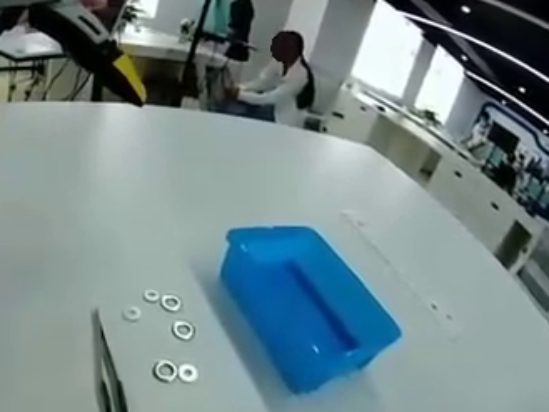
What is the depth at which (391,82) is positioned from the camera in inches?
211.03

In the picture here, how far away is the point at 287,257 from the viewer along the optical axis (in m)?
0.421

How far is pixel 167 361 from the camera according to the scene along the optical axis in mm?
248

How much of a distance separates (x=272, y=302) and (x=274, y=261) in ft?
0.372

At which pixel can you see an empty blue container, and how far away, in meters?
(307, 304), 0.379 meters

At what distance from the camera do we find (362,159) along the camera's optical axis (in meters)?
1.090

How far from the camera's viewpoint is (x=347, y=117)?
3499 millimetres

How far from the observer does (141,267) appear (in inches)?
12.91

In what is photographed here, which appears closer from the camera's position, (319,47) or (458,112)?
(319,47)

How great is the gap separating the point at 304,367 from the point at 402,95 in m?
6.179

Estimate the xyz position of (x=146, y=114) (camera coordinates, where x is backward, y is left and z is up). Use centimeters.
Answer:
(-74.3, 27.6, 21.6)

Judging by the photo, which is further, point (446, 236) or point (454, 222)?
point (454, 222)

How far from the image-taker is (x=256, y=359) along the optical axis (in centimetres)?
28.8

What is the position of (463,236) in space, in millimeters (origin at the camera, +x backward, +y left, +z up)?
(-918, -552, -56)

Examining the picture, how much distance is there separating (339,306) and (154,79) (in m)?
2.427

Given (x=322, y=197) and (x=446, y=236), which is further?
(x=446, y=236)

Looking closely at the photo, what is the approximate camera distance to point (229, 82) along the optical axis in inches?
92.58

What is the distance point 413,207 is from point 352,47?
414.1cm
